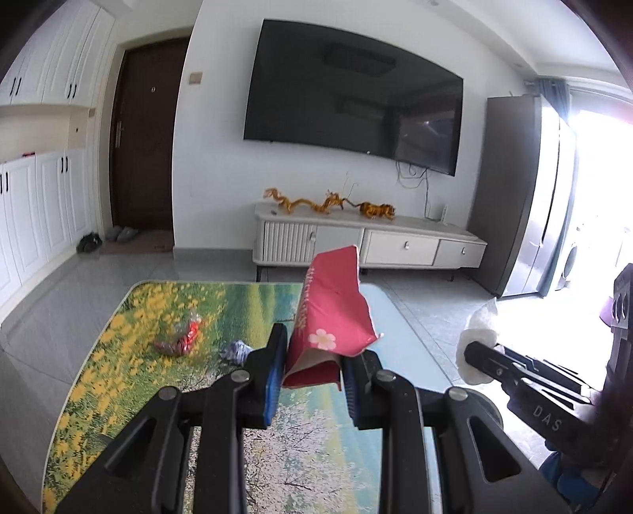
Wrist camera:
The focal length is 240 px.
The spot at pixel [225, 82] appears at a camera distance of one hundred twelve centimetres.
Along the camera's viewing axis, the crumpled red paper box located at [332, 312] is eleven centimetres out.
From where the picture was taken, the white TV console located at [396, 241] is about one hundred fifty centimetres away.
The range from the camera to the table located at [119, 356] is twenty-seven centimetres.
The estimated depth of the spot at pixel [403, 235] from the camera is one hundred forty-nine centimetres.
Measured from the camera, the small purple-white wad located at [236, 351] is thirty centimetres away.
